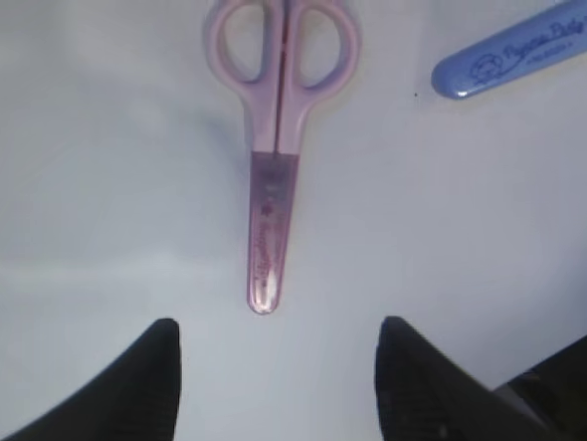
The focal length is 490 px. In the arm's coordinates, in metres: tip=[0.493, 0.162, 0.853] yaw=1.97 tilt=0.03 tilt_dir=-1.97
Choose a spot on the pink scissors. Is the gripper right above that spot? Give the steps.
Pink scissors: at (279, 130)
Going straight down, the gripper lands at: (281, 240)
Gap right in the picture ≈ -0.001 m
Gap up in the picture ≈ 0.044 m
Picture right, in the arm's axes = (cos(yaw), sin(yaw)) = (cos(1.97), sin(1.97)) = (-0.389, 0.921)
Picture up, in the arm's axes = (-sin(yaw), cos(yaw)) = (-0.921, -0.389)
Move = gap right · picture right + gap up · picture up = -0.001 · (-0.389, 0.921) + 0.044 · (-0.921, -0.389) = (-0.040, -0.018) m
Target = tip + move = (0.493, 0.162) + (-0.040, -0.018) = (0.453, 0.144) m
Length of the move = √((-0.040)² + (-0.018)²) = 0.044 m
Lined up (within 0.02 m)? 0.044 ≥ 0.02, so no
